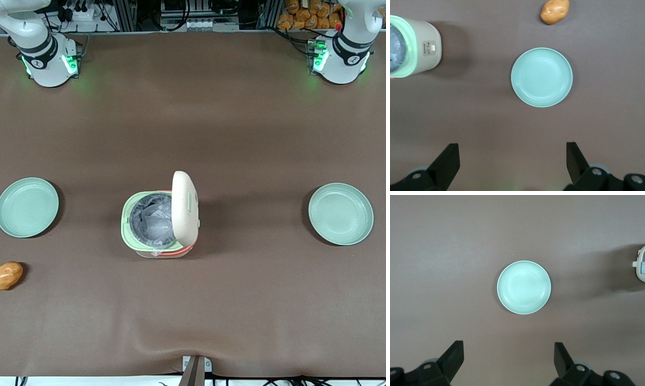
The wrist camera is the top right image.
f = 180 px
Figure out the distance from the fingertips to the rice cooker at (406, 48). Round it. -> 0.43 m
